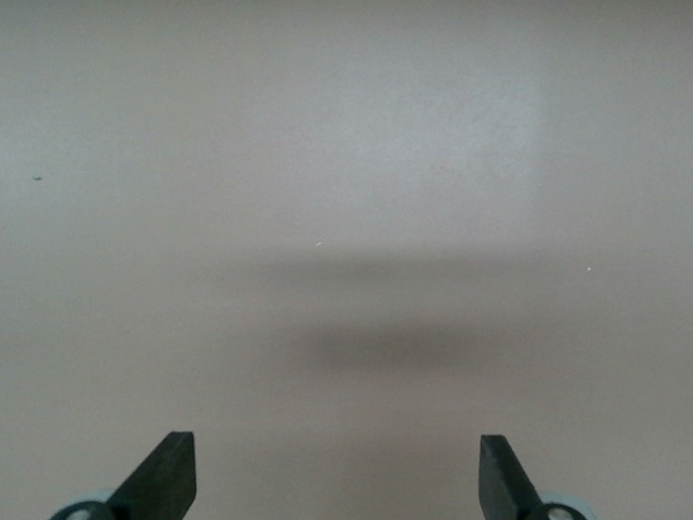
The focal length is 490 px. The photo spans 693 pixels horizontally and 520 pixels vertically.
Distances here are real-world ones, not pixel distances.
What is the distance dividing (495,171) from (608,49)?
0.489 feet

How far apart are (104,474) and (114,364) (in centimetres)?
13.9

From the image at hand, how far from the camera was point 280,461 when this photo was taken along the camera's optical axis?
54.4 cm

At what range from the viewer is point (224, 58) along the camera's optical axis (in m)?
0.48

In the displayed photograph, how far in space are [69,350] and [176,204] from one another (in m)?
0.21

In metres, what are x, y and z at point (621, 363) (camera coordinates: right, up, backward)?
(0.280, -0.105, -0.477)

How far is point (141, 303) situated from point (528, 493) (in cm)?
49.7

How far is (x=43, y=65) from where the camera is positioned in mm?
504

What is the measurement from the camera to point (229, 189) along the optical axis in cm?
50.0

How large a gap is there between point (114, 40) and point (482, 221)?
0.41 metres

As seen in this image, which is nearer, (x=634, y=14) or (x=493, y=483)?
(x=493, y=483)

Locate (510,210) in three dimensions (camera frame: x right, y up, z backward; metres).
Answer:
(0.161, 0.048, -0.467)

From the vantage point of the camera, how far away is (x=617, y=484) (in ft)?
1.63

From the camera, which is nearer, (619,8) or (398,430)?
(619,8)

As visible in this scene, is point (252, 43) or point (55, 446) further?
point (55, 446)

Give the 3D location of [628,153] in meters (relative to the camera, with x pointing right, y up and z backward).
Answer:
(0.268, 0.101, -0.444)

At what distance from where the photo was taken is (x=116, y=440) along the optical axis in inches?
22.29

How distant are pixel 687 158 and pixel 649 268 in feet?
0.36

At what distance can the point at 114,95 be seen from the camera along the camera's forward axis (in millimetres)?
500

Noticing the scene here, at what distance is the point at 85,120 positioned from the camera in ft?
1.67

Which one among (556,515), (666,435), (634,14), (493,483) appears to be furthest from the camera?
(666,435)

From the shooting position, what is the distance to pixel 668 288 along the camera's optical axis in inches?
18.07

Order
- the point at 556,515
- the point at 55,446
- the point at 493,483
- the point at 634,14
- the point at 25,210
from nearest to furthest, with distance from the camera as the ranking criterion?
the point at 556,515, the point at 493,483, the point at 634,14, the point at 25,210, the point at 55,446
